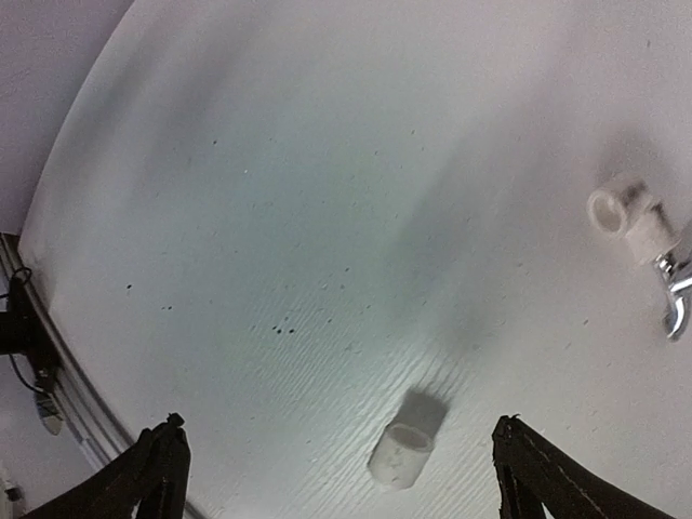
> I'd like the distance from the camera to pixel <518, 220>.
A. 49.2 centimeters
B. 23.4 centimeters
B.
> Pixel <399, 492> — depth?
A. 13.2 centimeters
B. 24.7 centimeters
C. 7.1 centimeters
B.
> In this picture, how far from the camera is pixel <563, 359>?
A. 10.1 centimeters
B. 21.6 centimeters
B.
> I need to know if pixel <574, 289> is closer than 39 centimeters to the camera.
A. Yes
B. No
A.
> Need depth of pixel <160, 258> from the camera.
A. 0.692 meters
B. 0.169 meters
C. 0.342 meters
C.
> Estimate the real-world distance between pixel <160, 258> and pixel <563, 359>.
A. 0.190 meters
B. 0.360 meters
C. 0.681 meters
B.
